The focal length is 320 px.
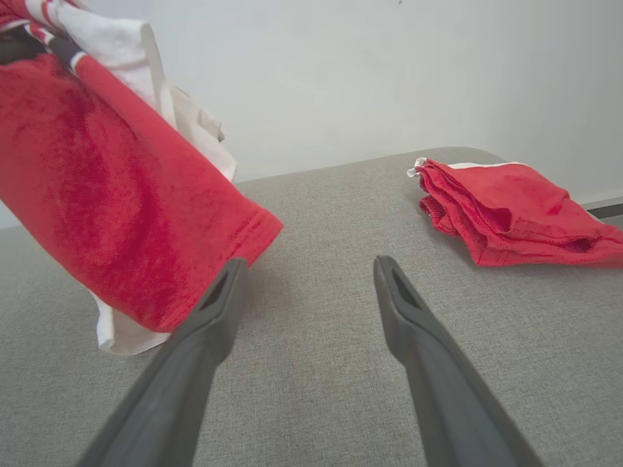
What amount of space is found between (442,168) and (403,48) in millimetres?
354

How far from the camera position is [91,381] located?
22.8cm

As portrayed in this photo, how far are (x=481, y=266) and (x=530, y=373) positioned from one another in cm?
9.8

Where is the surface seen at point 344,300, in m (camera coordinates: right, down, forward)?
(0.028, 0.056, 0.256)

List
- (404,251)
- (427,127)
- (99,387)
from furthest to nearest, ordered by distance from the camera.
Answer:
(427,127)
(404,251)
(99,387)

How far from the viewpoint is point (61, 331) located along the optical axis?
26.8 centimetres

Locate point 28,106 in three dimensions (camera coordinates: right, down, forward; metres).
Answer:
(-0.146, -0.065, 0.166)

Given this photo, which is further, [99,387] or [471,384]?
[99,387]

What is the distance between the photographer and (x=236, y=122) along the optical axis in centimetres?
60.5

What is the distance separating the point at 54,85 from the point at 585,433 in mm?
355

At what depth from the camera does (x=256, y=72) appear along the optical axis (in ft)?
1.859

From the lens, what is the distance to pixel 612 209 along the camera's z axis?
73.5cm

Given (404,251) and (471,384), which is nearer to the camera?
(471,384)

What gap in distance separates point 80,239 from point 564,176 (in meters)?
0.886

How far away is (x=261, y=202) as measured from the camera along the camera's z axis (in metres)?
0.411

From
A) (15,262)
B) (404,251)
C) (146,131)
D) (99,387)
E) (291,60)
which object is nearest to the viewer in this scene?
(146,131)

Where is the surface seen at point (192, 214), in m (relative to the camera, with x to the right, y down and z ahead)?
(-0.070, -0.011, 0.187)

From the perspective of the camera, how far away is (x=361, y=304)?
0.251 m

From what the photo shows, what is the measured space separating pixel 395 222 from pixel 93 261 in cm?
26.4

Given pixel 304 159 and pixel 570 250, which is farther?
pixel 304 159

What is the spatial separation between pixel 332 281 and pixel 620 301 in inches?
8.89

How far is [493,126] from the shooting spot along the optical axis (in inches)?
25.09

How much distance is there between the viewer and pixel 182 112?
21.5cm
